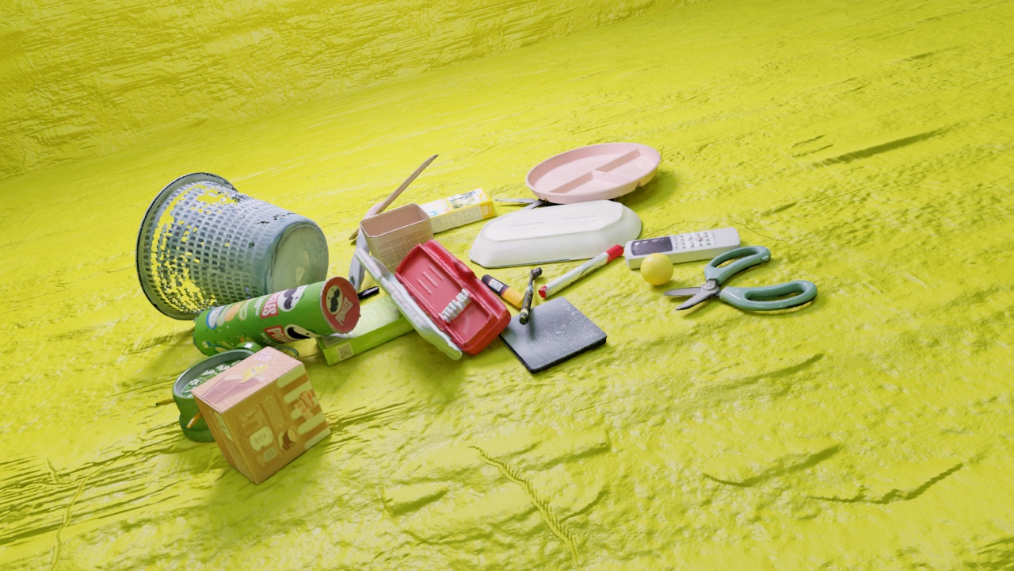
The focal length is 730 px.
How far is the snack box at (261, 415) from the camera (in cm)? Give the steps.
Opposite edges: (237, 363), (293, 460)
Real span parallel to the image plane: about 11.7 cm
Apparent span = sqrt((293 - 237)^2 + (460 - 363)^2) = 112 px
Distance = focal length * real span / apparent span = 730 * 11.7 / 112 = 76.3 cm
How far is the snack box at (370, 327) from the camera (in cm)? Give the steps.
Opposite edges: (319, 348), (398, 309)
Real span parallel to the image plane: about 11.6 cm
Apparent span = sqrt((398 - 319)^2 + (348 - 309)^2) = 88 px
Distance = focal length * real span / apparent span = 730 * 11.6 / 88 = 96.2 cm
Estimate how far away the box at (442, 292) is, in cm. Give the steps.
Opposite edges: (358, 244), (469, 354)
Real span parallel to the image plane: about 19.1 cm
Apparent span = sqrt((469 - 358)^2 + (354 - 244)^2) = 156 px
Distance = focal length * real span / apparent span = 730 * 19.1 / 156 = 89.4 cm
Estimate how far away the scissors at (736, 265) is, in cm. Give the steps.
Opposite edges: (665, 292), (817, 291)
Real span parallel to the image plane: about 18.1 cm
Apparent span = sqrt((817 - 665)^2 + (292 - 291)^2) = 152 px
Distance = focal length * real span / apparent span = 730 * 18.1 / 152 = 86.9 cm
